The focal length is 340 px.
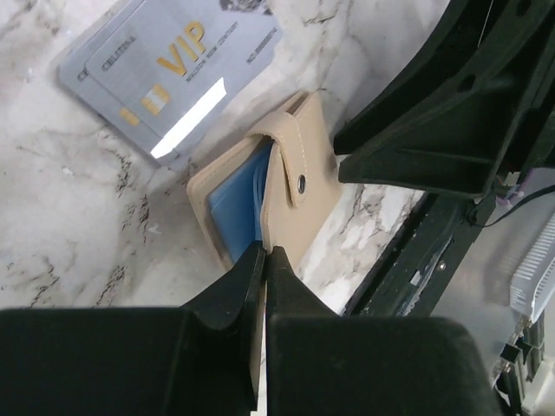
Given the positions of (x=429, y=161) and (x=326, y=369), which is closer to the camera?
(x=326, y=369)

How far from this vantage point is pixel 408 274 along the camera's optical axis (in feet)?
1.142

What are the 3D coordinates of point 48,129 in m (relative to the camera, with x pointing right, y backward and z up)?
(-0.089, -0.130, 0.032)

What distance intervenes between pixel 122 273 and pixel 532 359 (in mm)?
1012

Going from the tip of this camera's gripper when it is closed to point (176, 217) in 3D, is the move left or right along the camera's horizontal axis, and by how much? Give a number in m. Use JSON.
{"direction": "left", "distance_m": 0.046}

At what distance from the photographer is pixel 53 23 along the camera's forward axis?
0.124 m

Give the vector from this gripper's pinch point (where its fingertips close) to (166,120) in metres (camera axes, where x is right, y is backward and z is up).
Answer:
(-0.044, -0.002, 0.060)

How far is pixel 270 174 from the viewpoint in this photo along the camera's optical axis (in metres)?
0.146

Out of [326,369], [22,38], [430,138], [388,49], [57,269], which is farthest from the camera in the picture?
[388,49]

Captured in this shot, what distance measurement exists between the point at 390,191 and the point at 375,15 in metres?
0.135

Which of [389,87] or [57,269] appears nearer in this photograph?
[57,269]

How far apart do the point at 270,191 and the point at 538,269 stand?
62.5 cm

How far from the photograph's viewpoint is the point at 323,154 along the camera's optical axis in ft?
0.673

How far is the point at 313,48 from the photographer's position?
0.202 m

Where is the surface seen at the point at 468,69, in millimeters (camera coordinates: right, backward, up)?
(86, -152, 65)

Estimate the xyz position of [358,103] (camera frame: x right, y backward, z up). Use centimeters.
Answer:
(5.5, -23.8, 7.6)

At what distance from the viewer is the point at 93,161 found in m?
0.142

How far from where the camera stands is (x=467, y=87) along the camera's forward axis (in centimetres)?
15.3

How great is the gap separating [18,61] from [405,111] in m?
0.188

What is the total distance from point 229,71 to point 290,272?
0.354 ft

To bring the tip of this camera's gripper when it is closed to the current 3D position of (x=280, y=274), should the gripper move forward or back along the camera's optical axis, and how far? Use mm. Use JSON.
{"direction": "back", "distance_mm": 44}

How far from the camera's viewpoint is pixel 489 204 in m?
0.432

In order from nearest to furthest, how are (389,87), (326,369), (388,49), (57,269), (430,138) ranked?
(326,369)
(57,269)
(430,138)
(389,87)
(388,49)

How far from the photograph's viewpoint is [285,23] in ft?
0.609

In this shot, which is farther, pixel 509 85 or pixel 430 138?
pixel 430 138

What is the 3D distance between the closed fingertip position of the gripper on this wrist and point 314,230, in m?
0.060

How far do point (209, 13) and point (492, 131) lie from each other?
0.148m
